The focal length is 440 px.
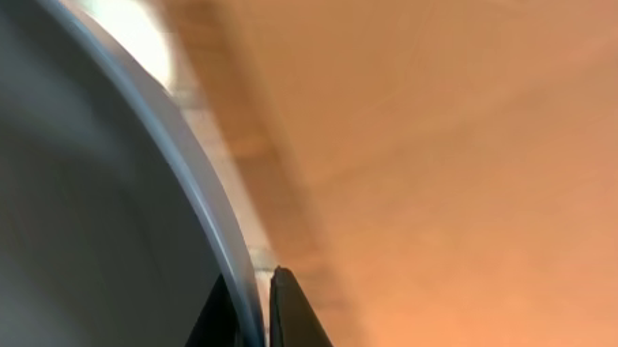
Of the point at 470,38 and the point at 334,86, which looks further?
the point at 334,86

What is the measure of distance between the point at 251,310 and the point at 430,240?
56.9cm

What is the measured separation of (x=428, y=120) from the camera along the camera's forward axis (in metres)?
0.580

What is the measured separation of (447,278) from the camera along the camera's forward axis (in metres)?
0.614

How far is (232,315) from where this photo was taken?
0.250ft

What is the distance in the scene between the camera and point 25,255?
13.2 cm

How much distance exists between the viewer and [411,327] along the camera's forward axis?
663mm

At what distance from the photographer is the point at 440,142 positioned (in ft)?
1.894

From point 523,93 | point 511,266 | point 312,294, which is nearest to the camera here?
point 523,93

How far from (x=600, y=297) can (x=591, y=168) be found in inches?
5.60

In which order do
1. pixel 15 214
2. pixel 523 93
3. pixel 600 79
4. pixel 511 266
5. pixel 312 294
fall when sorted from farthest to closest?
1. pixel 312 294
2. pixel 511 266
3. pixel 523 93
4. pixel 600 79
5. pixel 15 214

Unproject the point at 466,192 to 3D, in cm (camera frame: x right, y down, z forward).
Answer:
(19.2, 2.2, 57.3)

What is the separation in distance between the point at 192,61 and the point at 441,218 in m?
0.407

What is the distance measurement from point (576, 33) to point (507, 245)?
0.249m

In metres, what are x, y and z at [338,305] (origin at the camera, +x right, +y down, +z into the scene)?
(0.041, 0.194, 0.674)

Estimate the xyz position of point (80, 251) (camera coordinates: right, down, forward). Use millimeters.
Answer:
(-70, 24, 129)

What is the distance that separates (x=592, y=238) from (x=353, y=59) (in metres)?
0.349

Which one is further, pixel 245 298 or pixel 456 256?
pixel 456 256

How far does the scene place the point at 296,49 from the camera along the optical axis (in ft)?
2.192

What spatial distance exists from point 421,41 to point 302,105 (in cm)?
20.4

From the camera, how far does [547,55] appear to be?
0.488m

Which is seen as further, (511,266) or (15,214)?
(511,266)

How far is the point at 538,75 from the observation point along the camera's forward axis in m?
0.498
